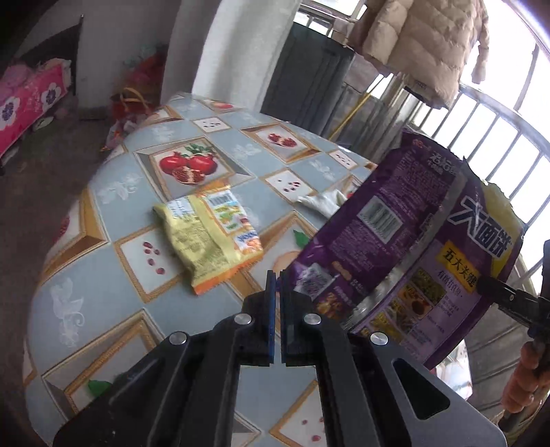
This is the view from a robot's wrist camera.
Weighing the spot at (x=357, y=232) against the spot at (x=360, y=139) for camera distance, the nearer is the spot at (x=357, y=232).
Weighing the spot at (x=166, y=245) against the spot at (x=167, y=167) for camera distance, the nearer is the spot at (x=166, y=245).
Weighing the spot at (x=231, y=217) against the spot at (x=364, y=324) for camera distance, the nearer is the spot at (x=364, y=324).
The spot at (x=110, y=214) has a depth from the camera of 17.0 centimetres.
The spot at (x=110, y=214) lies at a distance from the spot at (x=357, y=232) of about 24.5 centimetres.
